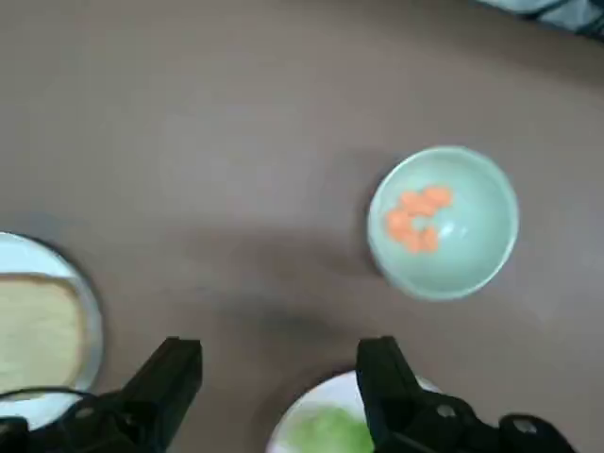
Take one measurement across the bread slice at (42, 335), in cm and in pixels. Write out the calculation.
Physical span ≈ 9.3 cm
Edges: (42, 276), (42, 384)
Span in pixels = 384 - 276 = 108 px
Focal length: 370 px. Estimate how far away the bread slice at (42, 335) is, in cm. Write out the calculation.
Distance from the camera = focal length × physical span / span in pixels = 370 × 9.3 / 108 = 31.9 cm
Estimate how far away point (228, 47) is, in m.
0.327
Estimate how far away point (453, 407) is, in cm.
9.3
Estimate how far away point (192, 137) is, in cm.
33.0
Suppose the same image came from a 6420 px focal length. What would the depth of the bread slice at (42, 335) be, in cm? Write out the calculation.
Distance from the camera = focal length × physical span / span in pixels = 6420 × 9.3 / 108 = 552.8 cm
